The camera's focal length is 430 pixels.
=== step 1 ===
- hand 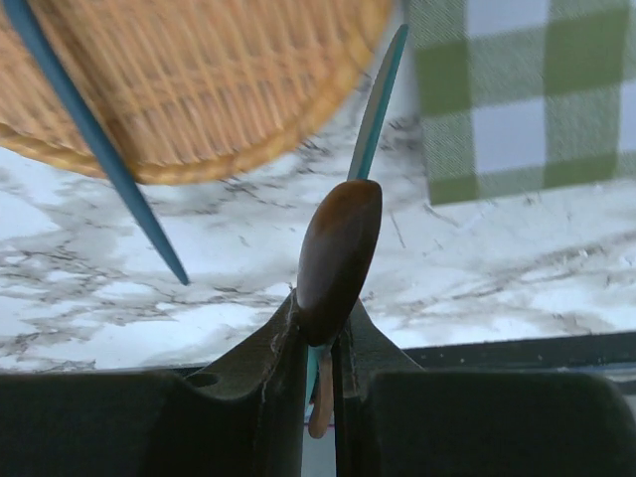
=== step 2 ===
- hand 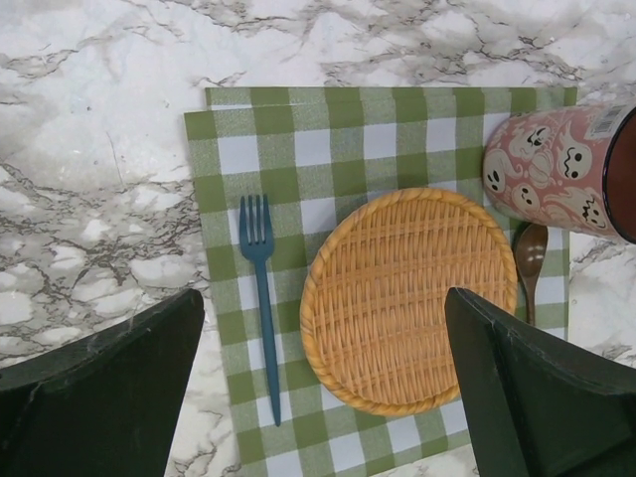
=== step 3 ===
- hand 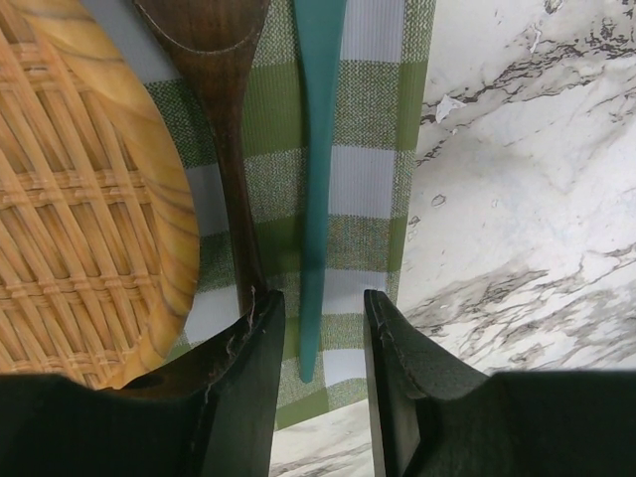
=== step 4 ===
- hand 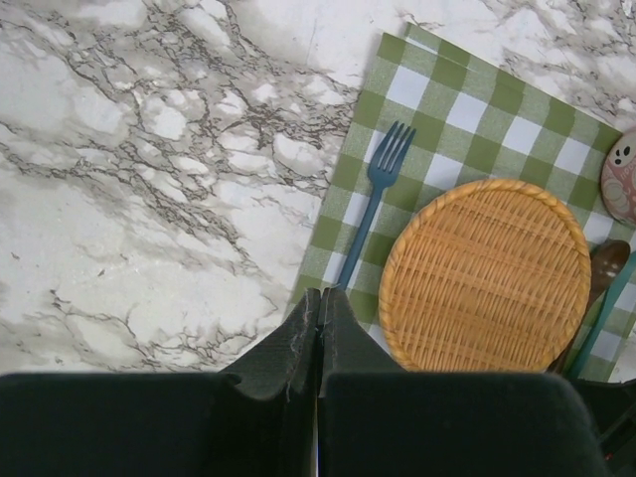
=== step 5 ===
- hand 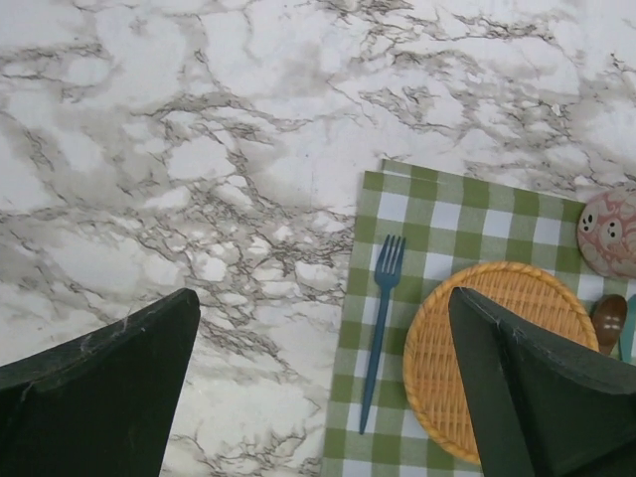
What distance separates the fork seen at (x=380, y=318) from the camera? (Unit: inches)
The fork seen at (x=380, y=318) is at a depth of 14.8 in.
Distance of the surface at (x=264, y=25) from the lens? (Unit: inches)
From the look of it, the surface at (x=264, y=25) is 15.8 in from the camera.
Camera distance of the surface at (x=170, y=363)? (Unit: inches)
Measured from the camera, the surface at (x=170, y=363) is 4.9 in away.
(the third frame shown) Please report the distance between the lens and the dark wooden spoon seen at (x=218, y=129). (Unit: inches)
The dark wooden spoon seen at (x=218, y=129) lies at roughly 4.3 in from the camera.
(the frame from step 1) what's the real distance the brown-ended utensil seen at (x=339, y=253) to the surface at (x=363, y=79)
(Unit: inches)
A string stretched from the brown-ended utensil seen at (x=339, y=253) to the surface at (x=363, y=79) would measure 3.5 in.
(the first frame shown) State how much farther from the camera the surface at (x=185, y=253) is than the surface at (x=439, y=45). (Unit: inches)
Relative to the surface at (x=439, y=45), the surface at (x=185, y=253) is further back by 4.3 in.
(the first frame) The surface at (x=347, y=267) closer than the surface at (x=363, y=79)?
yep
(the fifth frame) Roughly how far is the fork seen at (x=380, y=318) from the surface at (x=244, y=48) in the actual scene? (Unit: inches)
In the real scene, the fork seen at (x=380, y=318) and the surface at (x=244, y=48) are separated by 10.8 in, point to point.
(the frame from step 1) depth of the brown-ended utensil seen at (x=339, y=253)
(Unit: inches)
The distance between the camera and the brown-ended utensil seen at (x=339, y=253) comes out to 3.7 in.
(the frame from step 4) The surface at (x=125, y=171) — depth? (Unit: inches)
The camera sees the surface at (x=125, y=171) at a depth of 12.0 in.
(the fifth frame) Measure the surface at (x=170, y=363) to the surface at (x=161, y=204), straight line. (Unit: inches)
The vector from the surface at (x=170, y=363) to the surface at (x=161, y=204) has a length of 11.3 in.
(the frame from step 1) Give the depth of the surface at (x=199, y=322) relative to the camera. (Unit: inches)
The surface at (x=199, y=322) appears at a camera distance of 12.4 in.
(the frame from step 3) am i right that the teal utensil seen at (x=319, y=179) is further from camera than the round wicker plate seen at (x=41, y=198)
yep
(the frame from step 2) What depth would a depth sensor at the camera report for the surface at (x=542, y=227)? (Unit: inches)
The distance from the camera to the surface at (x=542, y=227) is 13.6 in.
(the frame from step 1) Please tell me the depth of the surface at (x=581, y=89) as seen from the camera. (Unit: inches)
The z-distance from the camera to the surface at (x=581, y=89) is 5.6 in.
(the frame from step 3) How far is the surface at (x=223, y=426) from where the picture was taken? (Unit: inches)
The surface at (x=223, y=426) appears at a camera distance of 2.7 in.
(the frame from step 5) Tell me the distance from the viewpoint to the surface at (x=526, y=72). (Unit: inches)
The surface at (x=526, y=72) lies at roughly 15.9 in from the camera.
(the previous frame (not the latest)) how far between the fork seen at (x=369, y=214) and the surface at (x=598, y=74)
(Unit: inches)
A string stretched from the fork seen at (x=369, y=214) to the surface at (x=598, y=74) would measure 8.5 in.
